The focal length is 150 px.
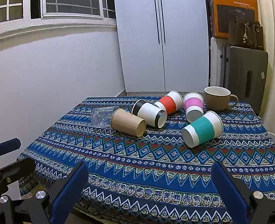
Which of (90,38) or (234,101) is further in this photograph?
(90,38)

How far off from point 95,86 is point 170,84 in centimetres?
83.0

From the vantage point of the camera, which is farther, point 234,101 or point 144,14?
point 144,14

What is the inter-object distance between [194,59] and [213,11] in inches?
22.69

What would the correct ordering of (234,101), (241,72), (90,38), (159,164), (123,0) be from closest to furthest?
1. (159,164)
2. (234,101)
3. (241,72)
4. (90,38)
5. (123,0)

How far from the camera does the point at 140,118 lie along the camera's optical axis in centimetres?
41.5

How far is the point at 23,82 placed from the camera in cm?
66.0

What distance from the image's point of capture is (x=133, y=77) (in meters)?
1.779

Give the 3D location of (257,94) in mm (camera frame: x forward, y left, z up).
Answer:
(932, -959, 158)

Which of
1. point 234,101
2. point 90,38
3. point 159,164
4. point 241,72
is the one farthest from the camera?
point 90,38

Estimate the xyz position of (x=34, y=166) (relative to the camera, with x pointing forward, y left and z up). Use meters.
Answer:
(0.129, 0.115, -0.057)

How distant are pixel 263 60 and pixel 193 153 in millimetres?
1064

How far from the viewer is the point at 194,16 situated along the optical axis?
4.064 feet

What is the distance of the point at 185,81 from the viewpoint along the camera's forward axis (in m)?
1.598

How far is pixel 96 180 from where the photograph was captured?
29.8 cm

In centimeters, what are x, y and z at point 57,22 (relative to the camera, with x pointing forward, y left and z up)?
(79.2, 55.0, 61.3)

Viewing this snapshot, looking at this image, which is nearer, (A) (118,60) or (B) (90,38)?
(B) (90,38)

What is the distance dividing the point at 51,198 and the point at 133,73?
176.0cm

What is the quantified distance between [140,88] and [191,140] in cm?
152.5

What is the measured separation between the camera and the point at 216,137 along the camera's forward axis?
36.6cm

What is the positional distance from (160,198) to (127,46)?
165.1 centimetres

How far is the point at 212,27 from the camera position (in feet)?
3.660

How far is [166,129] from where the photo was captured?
43.6cm
